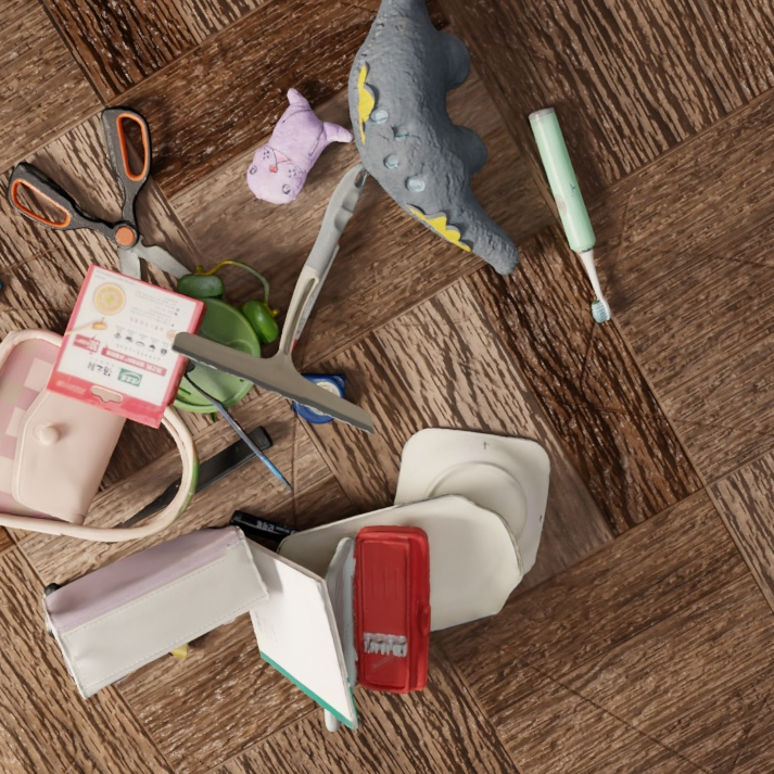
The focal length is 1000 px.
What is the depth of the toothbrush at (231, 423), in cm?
99.0
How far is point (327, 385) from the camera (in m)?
1.02
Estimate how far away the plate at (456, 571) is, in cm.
103.9
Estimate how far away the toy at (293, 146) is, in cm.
98.6
